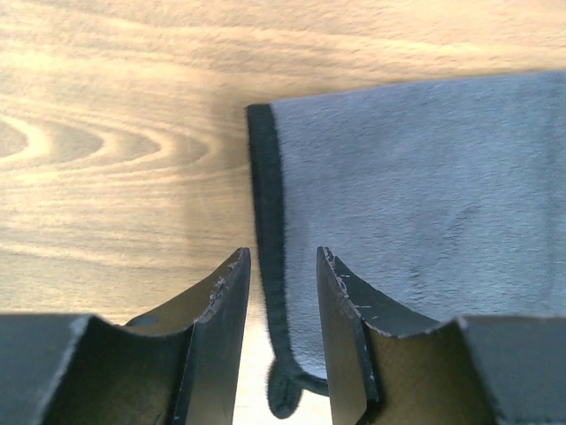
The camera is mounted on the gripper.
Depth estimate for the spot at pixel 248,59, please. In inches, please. 6.5 in.
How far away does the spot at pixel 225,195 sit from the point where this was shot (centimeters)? 17.3 cm.
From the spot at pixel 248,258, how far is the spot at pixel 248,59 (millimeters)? 94 mm.
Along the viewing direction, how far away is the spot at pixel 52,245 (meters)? 0.174 m.
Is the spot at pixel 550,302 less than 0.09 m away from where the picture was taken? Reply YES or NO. NO.
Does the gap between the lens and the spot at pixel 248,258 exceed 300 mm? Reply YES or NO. NO.
